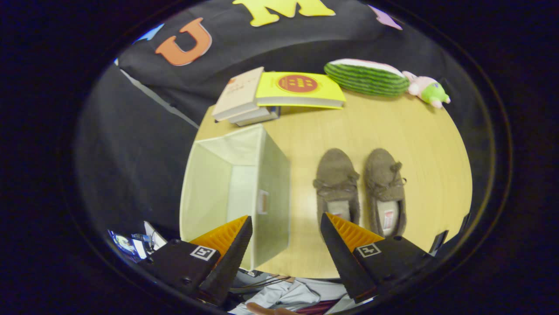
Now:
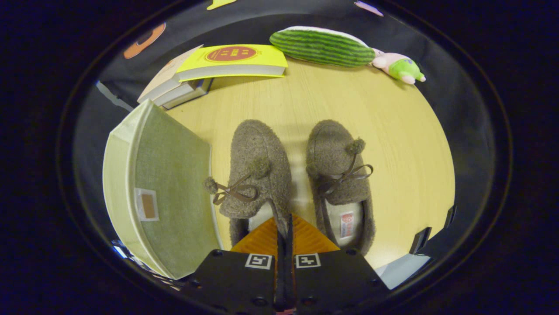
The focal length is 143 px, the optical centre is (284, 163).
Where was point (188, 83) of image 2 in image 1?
[266, 108]
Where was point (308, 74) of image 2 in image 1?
[360, 106]
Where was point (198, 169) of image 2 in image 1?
[285, 179]
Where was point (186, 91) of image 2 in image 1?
[263, 114]
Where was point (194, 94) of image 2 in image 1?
[268, 117]
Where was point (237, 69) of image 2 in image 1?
[307, 101]
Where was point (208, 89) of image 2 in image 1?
[279, 113]
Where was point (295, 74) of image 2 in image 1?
[350, 106]
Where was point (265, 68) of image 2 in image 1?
[330, 101]
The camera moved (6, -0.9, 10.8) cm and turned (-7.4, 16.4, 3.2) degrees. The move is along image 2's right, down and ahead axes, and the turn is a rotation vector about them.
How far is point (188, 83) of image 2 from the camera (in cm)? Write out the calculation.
Same point in image 1: (266, 108)
Lens distortion: too large to triangulate
Estimated depth: about 24.4 cm
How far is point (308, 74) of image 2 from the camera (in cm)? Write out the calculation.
Same point in image 1: (360, 106)
Lens distortion: too large to triangulate
Estimated depth: about 32.0 cm
